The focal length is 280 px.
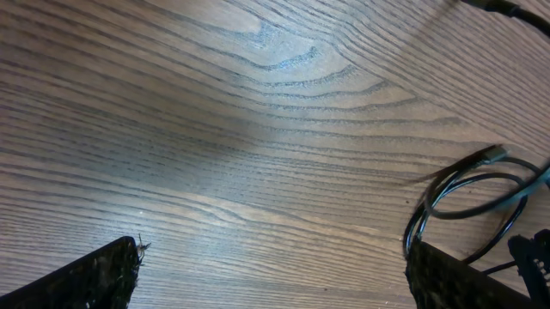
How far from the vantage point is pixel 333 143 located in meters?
0.21

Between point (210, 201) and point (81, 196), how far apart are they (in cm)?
8.2

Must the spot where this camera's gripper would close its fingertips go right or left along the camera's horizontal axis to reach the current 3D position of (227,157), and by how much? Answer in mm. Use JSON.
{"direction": "left", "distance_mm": 33}

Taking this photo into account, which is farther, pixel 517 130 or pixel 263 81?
pixel 517 130

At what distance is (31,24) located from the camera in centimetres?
14.0

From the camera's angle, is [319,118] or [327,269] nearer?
[319,118]

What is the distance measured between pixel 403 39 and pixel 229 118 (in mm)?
134

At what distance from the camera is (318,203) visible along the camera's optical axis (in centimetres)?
22.9

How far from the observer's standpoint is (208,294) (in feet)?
0.77

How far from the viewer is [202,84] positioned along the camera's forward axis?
0.562 feet

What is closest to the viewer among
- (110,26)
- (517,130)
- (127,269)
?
(127,269)

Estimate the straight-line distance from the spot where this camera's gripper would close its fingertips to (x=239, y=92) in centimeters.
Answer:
11.4

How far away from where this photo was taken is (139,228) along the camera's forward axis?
7.75 inches

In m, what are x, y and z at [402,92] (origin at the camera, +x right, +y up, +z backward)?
(0.096, 0.048, -0.210)

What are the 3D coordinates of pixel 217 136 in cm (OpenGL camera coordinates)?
(-3.9, 1.3, -18.6)

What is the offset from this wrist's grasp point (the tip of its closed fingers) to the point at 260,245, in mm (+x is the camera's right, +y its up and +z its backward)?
(-11, -40, -135)

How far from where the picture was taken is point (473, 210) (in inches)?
11.23

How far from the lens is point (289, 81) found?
0.18 meters

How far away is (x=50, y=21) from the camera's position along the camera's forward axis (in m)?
0.14

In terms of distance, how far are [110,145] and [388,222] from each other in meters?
0.23

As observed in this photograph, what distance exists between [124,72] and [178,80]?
29 mm

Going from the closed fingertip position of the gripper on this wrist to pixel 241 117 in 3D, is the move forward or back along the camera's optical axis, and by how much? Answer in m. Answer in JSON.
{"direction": "forward", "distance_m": 0.090}

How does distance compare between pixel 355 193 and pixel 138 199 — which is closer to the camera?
pixel 138 199

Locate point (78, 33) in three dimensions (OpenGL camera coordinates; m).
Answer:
(-0.104, 0.064, -0.146)

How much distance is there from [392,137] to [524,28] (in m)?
0.13

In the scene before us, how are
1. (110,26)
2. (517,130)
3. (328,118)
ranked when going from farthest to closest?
(517,130)
(328,118)
(110,26)

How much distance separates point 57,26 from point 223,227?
16.0cm
